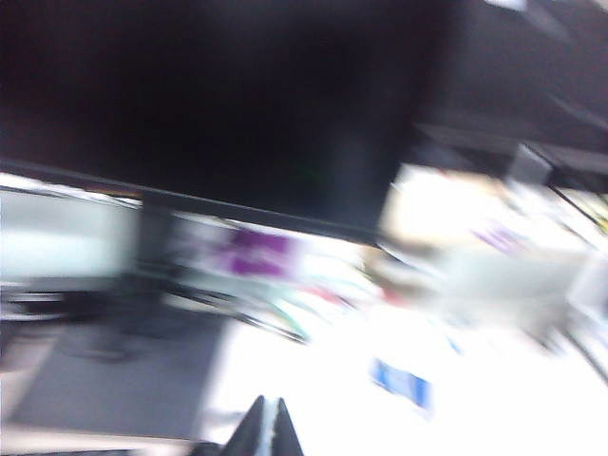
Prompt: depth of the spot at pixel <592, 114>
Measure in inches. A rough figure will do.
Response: It's roughly 30 in from the lens.

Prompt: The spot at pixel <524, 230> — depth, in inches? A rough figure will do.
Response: About 31 in.

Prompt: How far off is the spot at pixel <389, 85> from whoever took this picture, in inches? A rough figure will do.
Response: Estimated at 14 in.

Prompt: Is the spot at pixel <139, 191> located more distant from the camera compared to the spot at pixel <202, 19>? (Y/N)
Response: Y

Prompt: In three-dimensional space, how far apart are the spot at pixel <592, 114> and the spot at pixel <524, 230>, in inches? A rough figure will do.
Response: Looks like 9 in.

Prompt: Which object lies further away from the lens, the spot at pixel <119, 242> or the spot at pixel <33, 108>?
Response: It's the spot at pixel <119, 242>.

